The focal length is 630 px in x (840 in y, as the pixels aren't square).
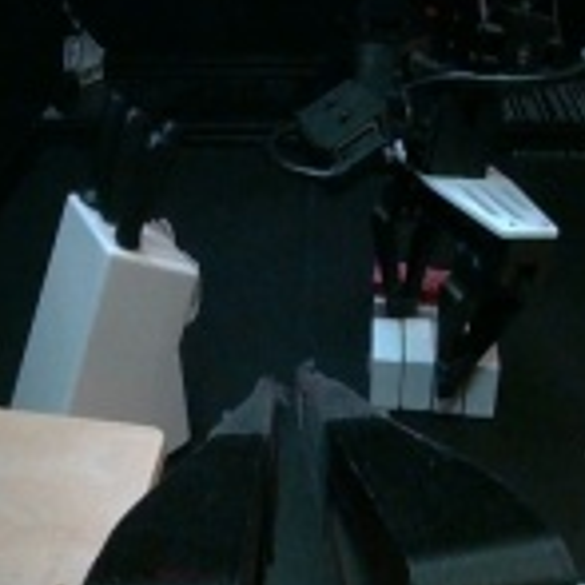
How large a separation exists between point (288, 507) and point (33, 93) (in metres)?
0.57

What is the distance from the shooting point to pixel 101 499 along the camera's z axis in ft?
0.86

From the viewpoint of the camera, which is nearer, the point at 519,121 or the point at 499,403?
the point at 499,403

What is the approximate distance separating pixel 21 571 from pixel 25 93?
1.986ft

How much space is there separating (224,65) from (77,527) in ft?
2.13

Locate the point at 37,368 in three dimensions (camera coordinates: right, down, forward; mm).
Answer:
(-160, 36, 388)

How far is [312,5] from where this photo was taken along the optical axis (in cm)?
82.1

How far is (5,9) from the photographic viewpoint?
0.70 meters

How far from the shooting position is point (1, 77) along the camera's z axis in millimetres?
696

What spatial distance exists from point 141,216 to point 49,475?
122 millimetres

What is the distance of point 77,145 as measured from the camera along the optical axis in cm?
71.7

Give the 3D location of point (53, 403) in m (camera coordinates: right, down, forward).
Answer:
(-0.140, 0.049, 0.361)

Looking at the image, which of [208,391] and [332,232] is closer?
[208,391]

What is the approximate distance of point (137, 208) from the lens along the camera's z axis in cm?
34.5

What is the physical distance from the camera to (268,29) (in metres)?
0.84

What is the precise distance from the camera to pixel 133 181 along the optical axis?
1.125 feet

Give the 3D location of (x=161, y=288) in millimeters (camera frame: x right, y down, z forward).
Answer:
(-77, -2, 363)

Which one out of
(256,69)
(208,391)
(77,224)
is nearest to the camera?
(77,224)

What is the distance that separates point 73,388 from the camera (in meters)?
0.35

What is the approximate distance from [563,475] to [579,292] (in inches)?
6.26

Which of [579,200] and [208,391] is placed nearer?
[208,391]

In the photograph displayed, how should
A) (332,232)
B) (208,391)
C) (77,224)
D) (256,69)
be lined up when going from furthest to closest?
(256,69) → (332,232) → (208,391) → (77,224)

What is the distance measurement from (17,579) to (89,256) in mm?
152
